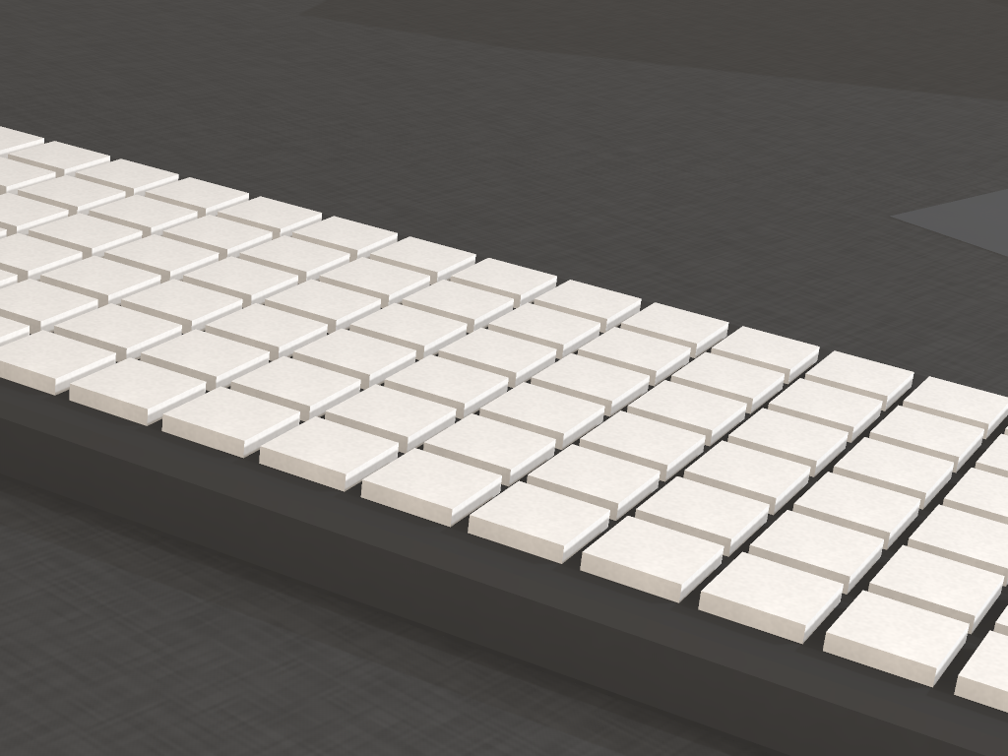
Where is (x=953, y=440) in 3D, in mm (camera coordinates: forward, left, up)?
(357, -78, -11)

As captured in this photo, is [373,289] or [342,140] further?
[342,140]

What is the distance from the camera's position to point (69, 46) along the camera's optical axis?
62.8cm

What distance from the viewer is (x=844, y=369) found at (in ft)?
1.26

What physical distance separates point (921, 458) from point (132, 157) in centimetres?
25.2

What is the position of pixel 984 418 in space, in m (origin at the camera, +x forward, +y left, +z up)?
(0.368, -0.086, -0.007)

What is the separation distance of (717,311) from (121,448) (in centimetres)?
17.5

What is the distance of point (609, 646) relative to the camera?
0.955 ft

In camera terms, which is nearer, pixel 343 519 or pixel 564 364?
pixel 343 519

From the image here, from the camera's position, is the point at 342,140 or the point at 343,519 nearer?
the point at 343,519

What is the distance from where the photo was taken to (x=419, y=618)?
1.004 feet

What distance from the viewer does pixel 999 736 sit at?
269 millimetres

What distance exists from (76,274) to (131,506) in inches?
3.01

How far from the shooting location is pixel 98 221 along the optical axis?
41.9cm

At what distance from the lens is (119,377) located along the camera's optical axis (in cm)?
34.3

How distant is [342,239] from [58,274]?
0.06m

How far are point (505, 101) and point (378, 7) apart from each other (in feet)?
0.42

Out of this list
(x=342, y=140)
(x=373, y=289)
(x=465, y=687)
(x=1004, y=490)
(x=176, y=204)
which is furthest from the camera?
(x=342, y=140)

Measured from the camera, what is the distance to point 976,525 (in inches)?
12.76

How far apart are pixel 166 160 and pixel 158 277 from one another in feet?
0.46

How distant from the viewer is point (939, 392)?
37.8 centimetres

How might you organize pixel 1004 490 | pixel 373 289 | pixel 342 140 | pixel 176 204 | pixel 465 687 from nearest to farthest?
1. pixel 465 687
2. pixel 1004 490
3. pixel 373 289
4. pixel 176 204
5. pixel 342 140

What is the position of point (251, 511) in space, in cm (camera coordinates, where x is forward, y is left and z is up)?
(31.5, 3.9, -2.1)
